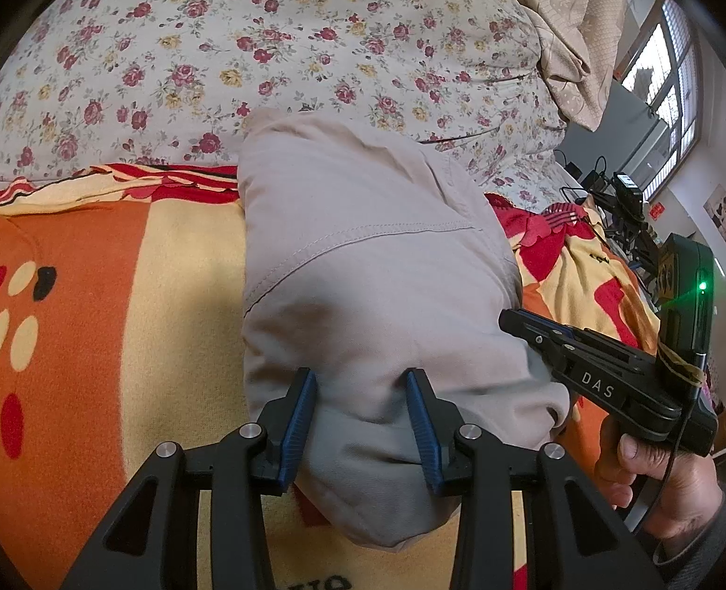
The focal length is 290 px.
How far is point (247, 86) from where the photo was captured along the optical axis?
0.778ft

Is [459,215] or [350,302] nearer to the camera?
[350,302]

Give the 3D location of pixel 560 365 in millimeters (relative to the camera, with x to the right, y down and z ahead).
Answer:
(104, 36, 123)

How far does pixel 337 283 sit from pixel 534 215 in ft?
1.32

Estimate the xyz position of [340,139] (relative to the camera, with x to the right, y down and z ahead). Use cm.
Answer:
(-1.8, -12.3, 20.5)

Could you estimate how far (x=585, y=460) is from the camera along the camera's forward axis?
18.0cm

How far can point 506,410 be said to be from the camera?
0.12m

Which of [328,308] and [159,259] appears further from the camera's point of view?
[159,259]

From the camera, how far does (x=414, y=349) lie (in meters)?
0.12

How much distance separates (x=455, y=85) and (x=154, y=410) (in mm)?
552

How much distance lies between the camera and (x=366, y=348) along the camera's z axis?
0.12 metres

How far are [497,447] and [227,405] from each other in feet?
0.39

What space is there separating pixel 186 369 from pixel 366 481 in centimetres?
10.3

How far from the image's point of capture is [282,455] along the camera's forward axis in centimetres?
7.0

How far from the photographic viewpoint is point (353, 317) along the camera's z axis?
0.12m

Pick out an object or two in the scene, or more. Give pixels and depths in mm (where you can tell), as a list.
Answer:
- folded beige garment (362, 251): 142 mm
- window (667, 68)
- floral quilt (222, 59)

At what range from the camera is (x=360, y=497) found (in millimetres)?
87

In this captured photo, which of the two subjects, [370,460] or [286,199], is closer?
[370,460]
